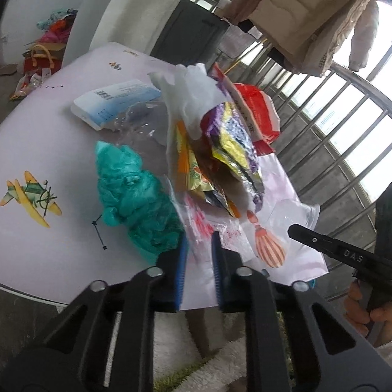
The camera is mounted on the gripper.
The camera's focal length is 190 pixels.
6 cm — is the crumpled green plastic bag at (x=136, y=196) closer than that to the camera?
nope
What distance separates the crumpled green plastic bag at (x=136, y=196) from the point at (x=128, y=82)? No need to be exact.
roughly 25 cm
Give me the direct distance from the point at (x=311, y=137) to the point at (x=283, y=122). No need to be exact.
roughly 28 cm
